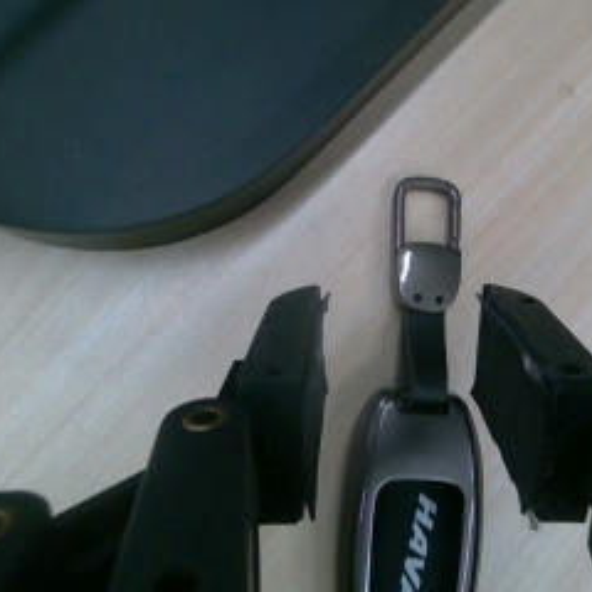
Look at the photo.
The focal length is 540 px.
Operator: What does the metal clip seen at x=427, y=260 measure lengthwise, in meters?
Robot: It's 0.043 meters long.
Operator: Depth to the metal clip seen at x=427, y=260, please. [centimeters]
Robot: Roughly 16.1 centimeters.
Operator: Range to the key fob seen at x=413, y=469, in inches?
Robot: Roughly 5.7 inches from the viewpoint.
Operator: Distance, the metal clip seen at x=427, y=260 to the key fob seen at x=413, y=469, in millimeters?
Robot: Close to 60 millimeters.
